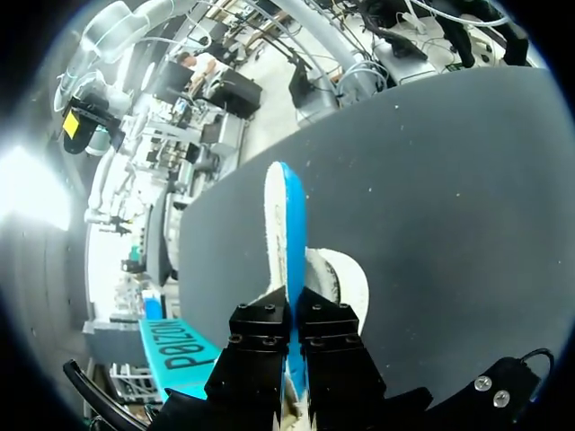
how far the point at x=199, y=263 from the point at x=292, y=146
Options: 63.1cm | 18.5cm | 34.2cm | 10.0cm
34.2cm
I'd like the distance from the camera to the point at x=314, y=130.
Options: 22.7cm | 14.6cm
22.7cm
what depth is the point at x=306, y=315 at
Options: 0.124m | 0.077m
0.077m
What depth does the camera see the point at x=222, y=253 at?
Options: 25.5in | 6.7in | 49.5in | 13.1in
13.1in
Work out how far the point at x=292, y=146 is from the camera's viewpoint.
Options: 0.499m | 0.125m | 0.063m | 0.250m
0.250m
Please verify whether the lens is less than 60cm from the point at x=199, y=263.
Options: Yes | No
Yes
